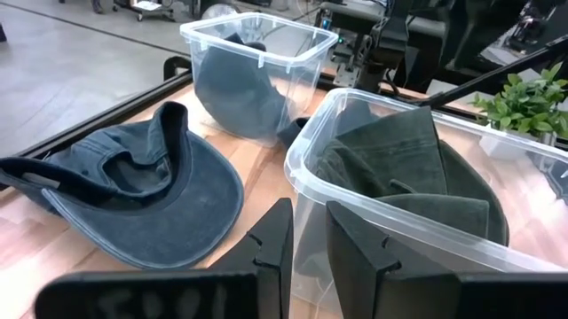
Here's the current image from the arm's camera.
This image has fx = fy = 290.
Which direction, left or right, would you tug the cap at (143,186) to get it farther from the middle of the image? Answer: left
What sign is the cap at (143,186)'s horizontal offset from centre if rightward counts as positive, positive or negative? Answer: negative
